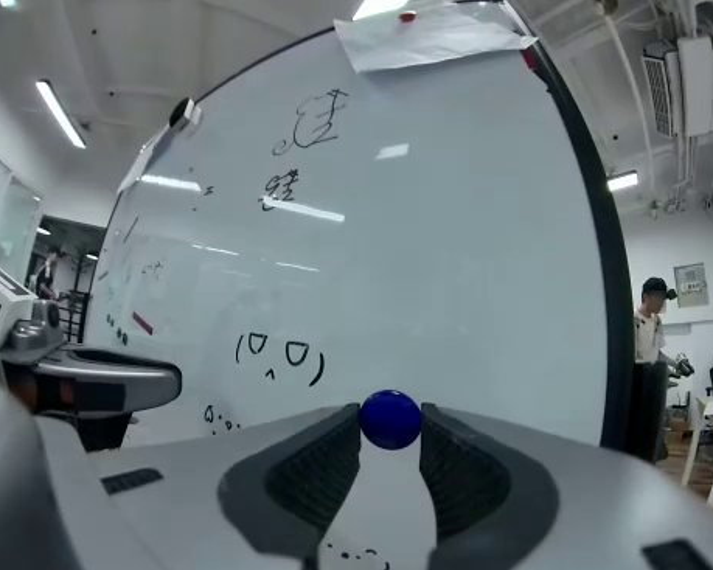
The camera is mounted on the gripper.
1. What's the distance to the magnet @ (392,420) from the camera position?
4.0 inches
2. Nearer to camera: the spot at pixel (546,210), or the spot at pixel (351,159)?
The spot at pixel (546,210)
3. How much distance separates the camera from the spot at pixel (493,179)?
5.6 inches
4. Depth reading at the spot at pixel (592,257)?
4.1 inches
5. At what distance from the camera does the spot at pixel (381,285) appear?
6.2 inches
